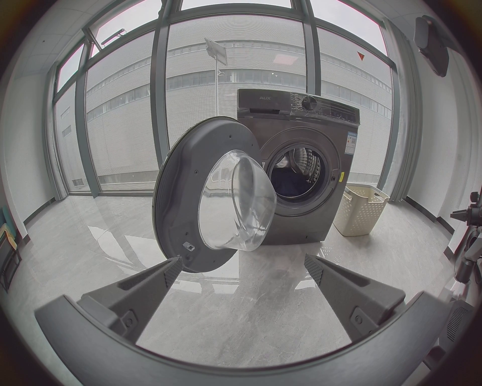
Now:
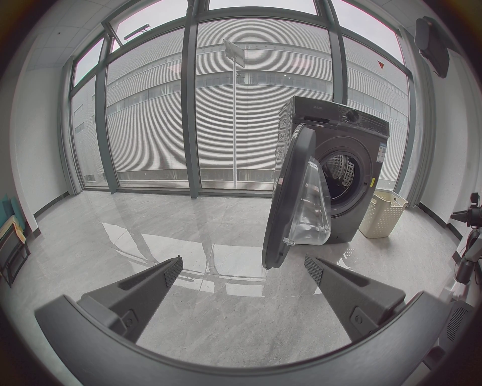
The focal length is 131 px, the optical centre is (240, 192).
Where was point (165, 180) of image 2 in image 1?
[142, 182]
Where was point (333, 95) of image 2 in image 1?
[306, 89]
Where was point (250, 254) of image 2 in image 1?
hidden
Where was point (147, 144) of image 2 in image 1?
[124, 148]
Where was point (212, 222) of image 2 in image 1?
hidden
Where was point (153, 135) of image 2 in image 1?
[129, 138]
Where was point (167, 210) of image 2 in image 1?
[142, 212]
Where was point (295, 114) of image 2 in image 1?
[239, 108]
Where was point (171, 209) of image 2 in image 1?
[146, 211]
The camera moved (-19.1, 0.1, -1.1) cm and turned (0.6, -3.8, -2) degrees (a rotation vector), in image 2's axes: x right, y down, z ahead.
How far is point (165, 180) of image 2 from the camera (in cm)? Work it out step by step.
Match in image 1: (142, 182)
Lens distortion: too large to triangulate
Depth by eye ≈ 152.6 cm
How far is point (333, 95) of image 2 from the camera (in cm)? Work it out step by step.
Match in image 1: (306, 89)
Lens distortion: too large to triangulate
Depth by eye ≈ 95.0 cm
